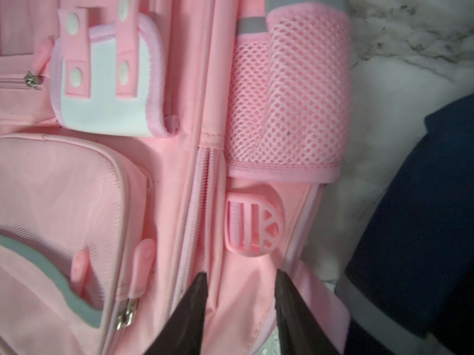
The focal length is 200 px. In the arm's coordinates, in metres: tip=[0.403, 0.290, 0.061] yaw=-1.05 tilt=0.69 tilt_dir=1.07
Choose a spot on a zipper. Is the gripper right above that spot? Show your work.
Zipper: pixel (203, 184)
Spot straight below the gripper: (254, 275)
Gap right in the image ~ -0.023 m
Gap up in the image ~ 0.047 m
Image right, in the arm's axes = (cos(yaw), sin(yaw)) = (cos(-1.05), sin(-1.05)) = (0.498, -0.867)
Image up, in the arm's axes = (-sin(yaw), cos(yaw)) = (0.867, 0.498)
Move = gap right * image right + gap up * image up = -0.023 * (0.498, -0.867) + 0.047 * (0.867, 0.498) = (0.029, 0.043) m
Target = tip + move = (0.403, 0.290) + (0.029, 0.043) = (0.432, 0.333) m
Distance to move = sqrt(0.029**2 + 0.043**2) = 0.052 m
Lined up (within 0.02 m)? 0.052 >= 0.02, so no
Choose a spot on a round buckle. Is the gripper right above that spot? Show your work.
Round buckle: pixel (254, 226)
Spot straight below the gripper: (254, 275)
Gap right in the image ~ 0.002 m
Gap up in the image ~ 0.025 m
Image right, in the arm's axes = (cos(yaw), sin(yaw)) = (cos(-1.05), sin(-1.05)) = (0.498, -0.867)
Image up, in the arm's axes = (-sin(yaw), cos(yaw)) = (0.867, 0.498)
Move = gap right * image right + gap up * image up = 0.002 * (0.498, -0.867) + 0.025 * (0.867, 0.498) = (0.023, 0.011) m
Target = tip + move = (0.403, 0.290) + (0.023, 0.011) = (0.426, 0.301) m
Distance to move = sqrt(0.023**2 + 0.011**2) = 0.025 m
Lined up (within 0.02 m)? 0.025 >= 0.02, so no
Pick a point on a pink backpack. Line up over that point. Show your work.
Pink backpack: pixel (56, 190)
Spot straight below the gripper: (254, 275)
Gap right in the image ~ -0.139 m
Gap up in the image ~ 0.044 m
Image right, in the arm's axes = (cos(yaw), sin(yaw)) = (cos(-1.05), sin(-1.05)) = (0.498, -0.867)
Image up, in the arm's axes = (-sin(yaw), cos(yaw)) = (0.867, 0.498)
Move = gap right * image right + gap up * image up = -0.139 * (0.498, -0.867) + 0.044 * (0.867, 0.498) = (-0.031, 0.142) m
Target = tip + move = (0.403, 0.290) + (-0.031, 0.142) = (0.372, 0.432) m
Distance to move = sqrt((-0.031)**2 + 0.142**2) = 0.145 m
Already lined up (within 0.02 m)? 0.145 >= 0.02, so no
